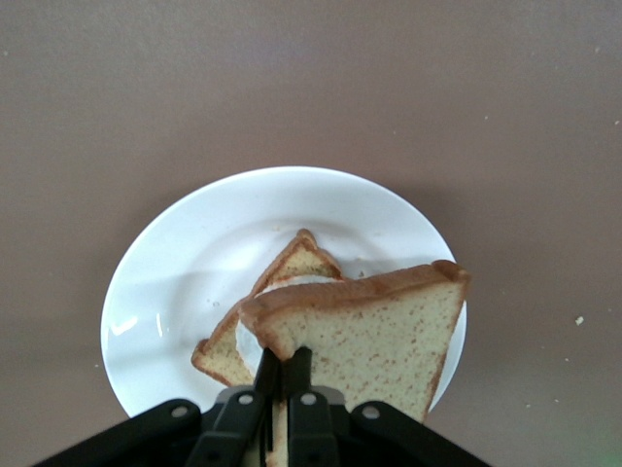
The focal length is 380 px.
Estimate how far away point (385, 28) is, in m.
0.21
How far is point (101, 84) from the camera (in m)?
0.20
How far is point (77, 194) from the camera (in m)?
0.22
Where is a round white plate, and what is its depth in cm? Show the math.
Position in the image: (204, 252)
Endpoints: (103, 359), (384, 188)
Apparent span = sqrt((384 - 103)^2 + (359 - 188)^2) = 329 px
Actual span: about 18.8 cm
Distance from the camera = focal length * actual span / apparent span = 380 * 18.8 / 329 = 21.7 cm
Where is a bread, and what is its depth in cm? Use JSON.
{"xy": [217, 357], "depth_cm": 24.5}
